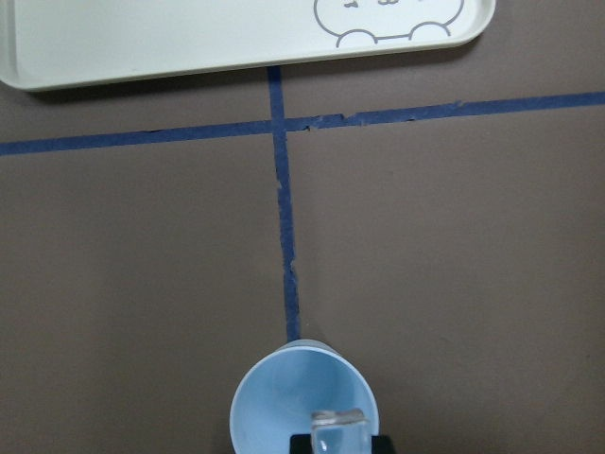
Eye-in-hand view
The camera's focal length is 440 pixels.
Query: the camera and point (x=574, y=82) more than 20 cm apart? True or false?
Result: true
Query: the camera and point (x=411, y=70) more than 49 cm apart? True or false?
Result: false
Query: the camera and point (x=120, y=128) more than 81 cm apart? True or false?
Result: false
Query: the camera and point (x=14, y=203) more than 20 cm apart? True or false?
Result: true
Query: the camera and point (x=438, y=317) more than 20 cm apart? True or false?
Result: true
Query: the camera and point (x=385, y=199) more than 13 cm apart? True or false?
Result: true
